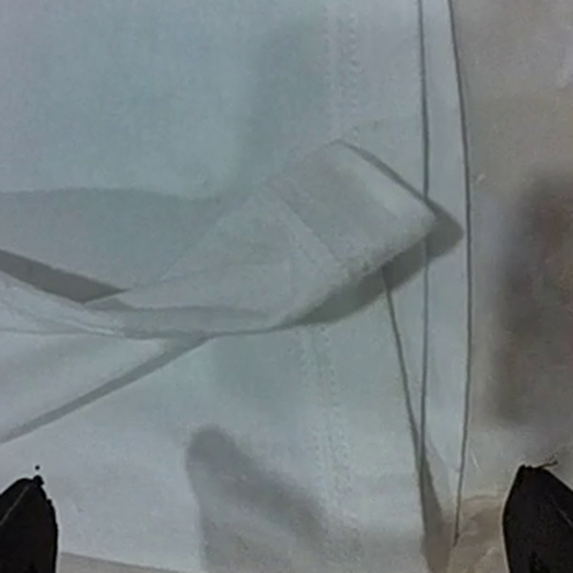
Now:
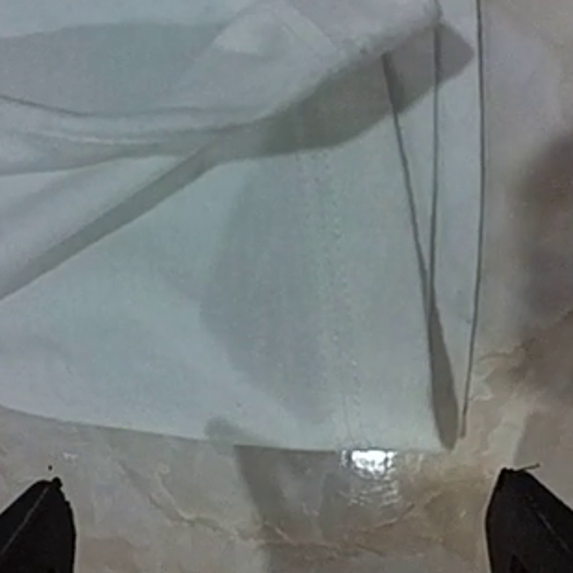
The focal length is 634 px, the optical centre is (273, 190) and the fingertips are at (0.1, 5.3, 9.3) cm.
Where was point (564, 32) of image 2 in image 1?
[549, 204]
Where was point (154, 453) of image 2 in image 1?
out of view
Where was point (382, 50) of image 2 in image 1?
[382, 262]
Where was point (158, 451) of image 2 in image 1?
out of view
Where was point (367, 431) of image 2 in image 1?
[365, 572]
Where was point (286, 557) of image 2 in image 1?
out of view
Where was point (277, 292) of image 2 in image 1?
[279, 451]
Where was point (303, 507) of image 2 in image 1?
out of view
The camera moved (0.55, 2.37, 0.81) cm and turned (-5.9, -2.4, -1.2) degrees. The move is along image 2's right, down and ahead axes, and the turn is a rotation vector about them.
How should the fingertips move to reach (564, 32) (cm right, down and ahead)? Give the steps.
Same point in image 1: (549, 204)
Lens distortion: too large to triangulate
Estimated depth ≈ 11.4 cm
Right of the camera ≈ 5.8 cm
Down from the camera ≈ -3.1 cm
Offset = (right, down, depth) - fingertips = (5.8, -3.1, 11.4) - (0.1, 5.3, 9.3) = (5.7, -8.4, 2.1) cm
Is that point where the fingertips would close? no
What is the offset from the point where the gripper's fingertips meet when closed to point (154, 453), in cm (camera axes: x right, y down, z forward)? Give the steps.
Same point in image 1: out of view, so can't triangulate
Estimated depth ≈ 15.7 cm
Right of the camera ≈ -3.2 cm
Down from the camera ≈ 7.0 cm
Offset = (right, down, depth) - fingertips = (-3.2, 7.0, 15.7) - (0.1, 5.3, 9.3) = (-3.3, 1.7, 6.4) cm
Is that point where the fingertips would close? no
